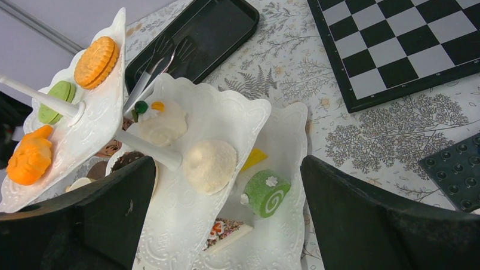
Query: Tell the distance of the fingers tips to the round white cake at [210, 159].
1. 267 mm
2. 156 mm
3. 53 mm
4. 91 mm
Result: 4
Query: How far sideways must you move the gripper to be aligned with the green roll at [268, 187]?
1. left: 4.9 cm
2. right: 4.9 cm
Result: 2
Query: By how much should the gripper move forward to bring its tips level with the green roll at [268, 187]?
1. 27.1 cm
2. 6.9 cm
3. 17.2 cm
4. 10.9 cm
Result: 2
